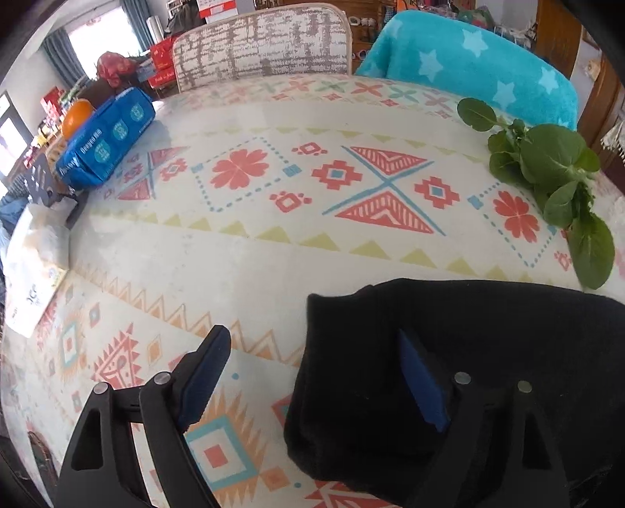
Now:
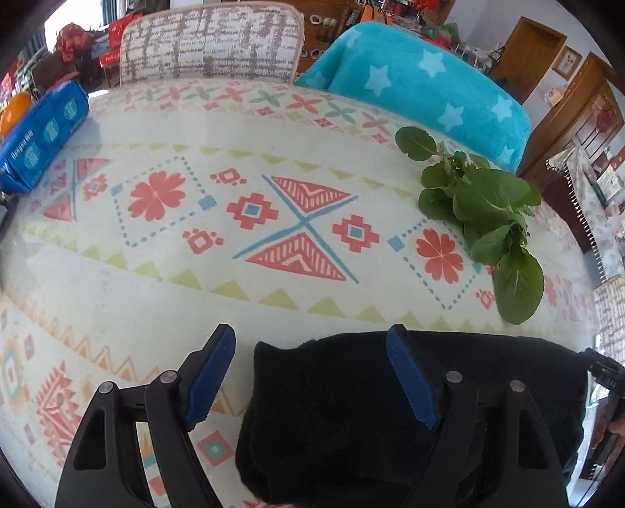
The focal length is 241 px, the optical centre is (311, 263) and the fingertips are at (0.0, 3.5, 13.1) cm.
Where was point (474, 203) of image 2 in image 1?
[539, 161]
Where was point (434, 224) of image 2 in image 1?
[507, 187]
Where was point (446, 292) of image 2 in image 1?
[527, 250]
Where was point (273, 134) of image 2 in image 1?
[344, 114]
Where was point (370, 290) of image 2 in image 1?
[457, 242]
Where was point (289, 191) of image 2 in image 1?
[369, 158]
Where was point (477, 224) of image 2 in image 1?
[546, 187]
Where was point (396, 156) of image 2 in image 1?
[461, 128]
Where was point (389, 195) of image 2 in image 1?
[462, 160]
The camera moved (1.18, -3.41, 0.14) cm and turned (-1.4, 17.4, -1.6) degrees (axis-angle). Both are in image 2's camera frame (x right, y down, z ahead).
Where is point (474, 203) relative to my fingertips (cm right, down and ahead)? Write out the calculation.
Same point in image 1: (539, 161)
Lens distortion: too large to triangulate
Depth by eye ≈ 17.7 cm
Right of the camera ≈ 14.9 cm
Down from the camera ≈ -5.4 cm
From the fingertips = (right, down, depth) - fingertips = (14.9, -5.4, 17.7) - (0.0, 3.5, 13.1) = (14.9, -8.9, 4.6) cm
If I closed now, would that point be between the fingertips? no
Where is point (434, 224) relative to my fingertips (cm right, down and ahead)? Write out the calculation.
Same point in image 1: (507, 187)
Lens distortion: too large to triangulate
Depth by eye ≈ 20.5 cm
Right of the camera ≈ 11.7 cm
Down from the camera ≈ -3.7 cm
From the fingertips = (right, down, depth) - fingertips = (11.7, -3.7, 20.5) - (0.0, 3.5, 13.1) = (11.7, -7.2, 7.4) cm
If I closed now, would that point be between the fingertips? no
